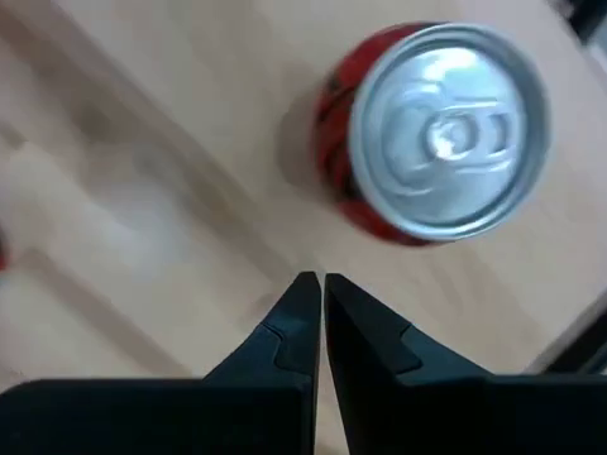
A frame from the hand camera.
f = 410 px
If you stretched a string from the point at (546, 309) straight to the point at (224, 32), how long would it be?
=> About 25.7 cm
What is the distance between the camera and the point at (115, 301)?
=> About 26.5 cm
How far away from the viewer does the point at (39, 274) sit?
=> About 25.4 cm
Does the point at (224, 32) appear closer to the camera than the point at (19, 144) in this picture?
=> Yes
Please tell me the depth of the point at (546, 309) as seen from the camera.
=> About 26.8 cm
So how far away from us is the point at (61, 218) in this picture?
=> About 25.1 cm
